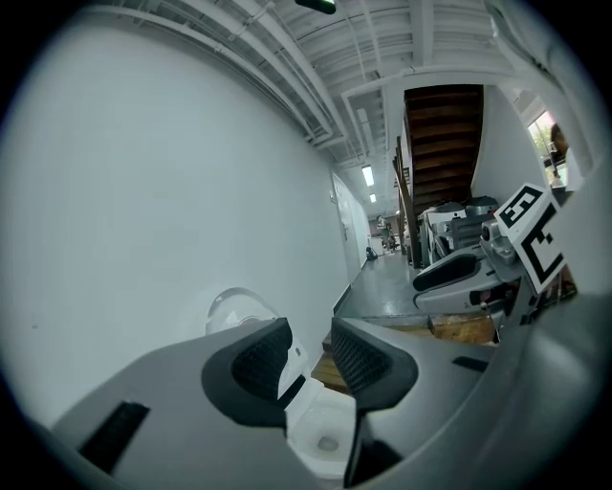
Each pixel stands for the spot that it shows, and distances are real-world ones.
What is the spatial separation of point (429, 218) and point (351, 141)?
168.9 cm

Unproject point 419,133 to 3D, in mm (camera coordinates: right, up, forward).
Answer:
(1552, 1591, 1410)

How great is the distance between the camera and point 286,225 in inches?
41.48

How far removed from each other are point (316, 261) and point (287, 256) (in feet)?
1.428

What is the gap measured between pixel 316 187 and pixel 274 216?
99.6cm

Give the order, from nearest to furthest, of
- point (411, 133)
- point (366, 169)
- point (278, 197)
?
1. point (278, 197)
2. point (411, 133)
3. point (366, 169)

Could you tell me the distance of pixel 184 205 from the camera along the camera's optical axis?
46.3 cm

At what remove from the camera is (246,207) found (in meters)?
0.752

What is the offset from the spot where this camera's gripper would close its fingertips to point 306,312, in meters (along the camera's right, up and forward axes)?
(-0.023, -0.465, 0.977)

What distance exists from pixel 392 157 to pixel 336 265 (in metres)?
2.607

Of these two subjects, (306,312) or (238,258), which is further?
(306,312)

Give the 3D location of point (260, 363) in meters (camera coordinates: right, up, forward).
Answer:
(-0.031, -0.077, 0.078)

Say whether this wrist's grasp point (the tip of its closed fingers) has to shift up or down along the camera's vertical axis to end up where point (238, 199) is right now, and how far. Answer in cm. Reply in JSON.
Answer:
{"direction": "up", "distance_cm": 30.8}

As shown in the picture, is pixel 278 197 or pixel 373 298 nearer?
pixel 278 197

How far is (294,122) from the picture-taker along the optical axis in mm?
1466

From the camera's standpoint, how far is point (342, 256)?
7.072ft

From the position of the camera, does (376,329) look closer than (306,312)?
Yes

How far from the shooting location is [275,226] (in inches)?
37.47

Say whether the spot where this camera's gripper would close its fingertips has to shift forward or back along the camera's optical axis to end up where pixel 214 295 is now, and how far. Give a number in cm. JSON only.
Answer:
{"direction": "forward", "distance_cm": 41.0}

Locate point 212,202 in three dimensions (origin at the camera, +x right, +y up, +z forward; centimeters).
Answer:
(-43.9, 20.5, 58.0)

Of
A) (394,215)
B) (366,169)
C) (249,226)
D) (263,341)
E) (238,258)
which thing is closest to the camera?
(263,341)

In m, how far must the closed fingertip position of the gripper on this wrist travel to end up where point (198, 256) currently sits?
0.588

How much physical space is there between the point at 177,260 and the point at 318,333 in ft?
3.976

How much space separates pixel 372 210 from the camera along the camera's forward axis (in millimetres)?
3911

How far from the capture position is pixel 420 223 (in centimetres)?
199.3

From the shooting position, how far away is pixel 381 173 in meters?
3.224

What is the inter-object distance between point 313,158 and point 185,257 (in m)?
1.913
